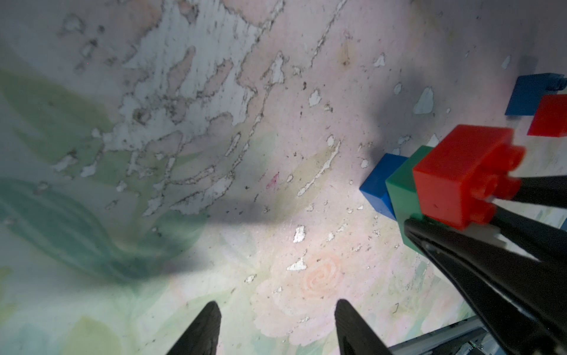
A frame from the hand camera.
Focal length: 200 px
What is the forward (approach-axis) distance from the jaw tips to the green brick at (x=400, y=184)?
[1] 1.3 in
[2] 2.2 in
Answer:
1
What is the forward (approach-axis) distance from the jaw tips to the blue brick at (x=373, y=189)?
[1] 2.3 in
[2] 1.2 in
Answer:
1
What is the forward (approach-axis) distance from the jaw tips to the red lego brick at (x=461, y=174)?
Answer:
0.4 in.
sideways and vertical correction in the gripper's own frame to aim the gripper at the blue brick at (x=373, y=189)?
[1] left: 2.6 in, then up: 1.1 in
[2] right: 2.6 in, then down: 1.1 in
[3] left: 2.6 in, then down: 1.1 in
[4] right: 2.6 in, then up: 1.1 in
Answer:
4
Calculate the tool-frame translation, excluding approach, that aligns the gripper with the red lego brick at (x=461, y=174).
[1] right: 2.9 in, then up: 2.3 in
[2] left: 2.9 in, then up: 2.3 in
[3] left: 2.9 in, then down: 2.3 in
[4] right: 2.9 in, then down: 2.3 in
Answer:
1
